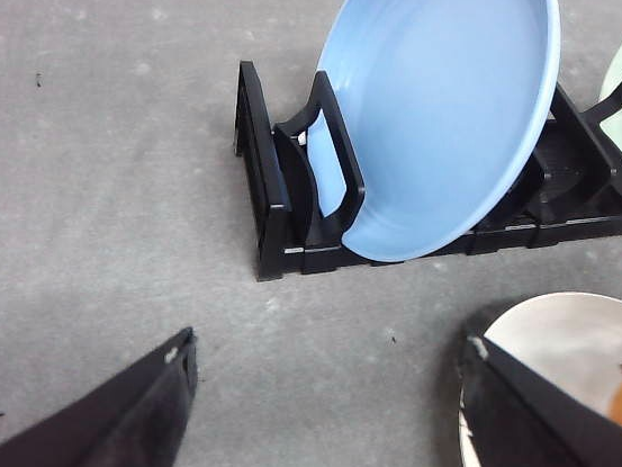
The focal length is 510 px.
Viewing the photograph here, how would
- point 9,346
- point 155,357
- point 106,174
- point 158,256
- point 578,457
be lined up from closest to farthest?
point 578,457 → point 155,357 → point 9,346 → point 158,256 → point 106,174

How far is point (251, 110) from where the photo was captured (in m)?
0.309

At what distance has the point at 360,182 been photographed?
293 mm

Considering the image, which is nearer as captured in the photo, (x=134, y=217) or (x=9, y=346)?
(x=9, y=346)

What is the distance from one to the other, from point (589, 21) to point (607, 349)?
41.5cm

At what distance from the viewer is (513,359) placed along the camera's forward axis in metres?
0.108

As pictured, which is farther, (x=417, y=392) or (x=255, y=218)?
(x=255, y=218)

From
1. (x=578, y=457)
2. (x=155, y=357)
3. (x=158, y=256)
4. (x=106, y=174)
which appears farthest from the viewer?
(x=106, y=174)

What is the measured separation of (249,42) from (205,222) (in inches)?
8.01

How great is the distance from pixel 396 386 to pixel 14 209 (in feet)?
0.867

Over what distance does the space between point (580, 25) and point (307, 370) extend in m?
0.516

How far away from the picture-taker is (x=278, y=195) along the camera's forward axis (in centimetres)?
27.5

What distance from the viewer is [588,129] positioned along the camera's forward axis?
34.8 centimetres

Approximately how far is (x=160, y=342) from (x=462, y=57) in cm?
24.0

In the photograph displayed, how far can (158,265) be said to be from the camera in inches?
12.93

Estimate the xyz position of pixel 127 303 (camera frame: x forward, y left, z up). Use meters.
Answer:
(0.311, 0.109, -0.041)

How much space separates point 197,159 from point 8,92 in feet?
0.488

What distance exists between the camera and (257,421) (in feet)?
0.939

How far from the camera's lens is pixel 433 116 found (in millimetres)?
309

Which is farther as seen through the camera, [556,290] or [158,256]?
[556,290]

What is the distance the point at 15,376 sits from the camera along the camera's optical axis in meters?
0.279

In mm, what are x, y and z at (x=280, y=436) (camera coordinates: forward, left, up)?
(284, 16, -110)

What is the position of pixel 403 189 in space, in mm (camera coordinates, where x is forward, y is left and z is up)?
(325, -59, 28)
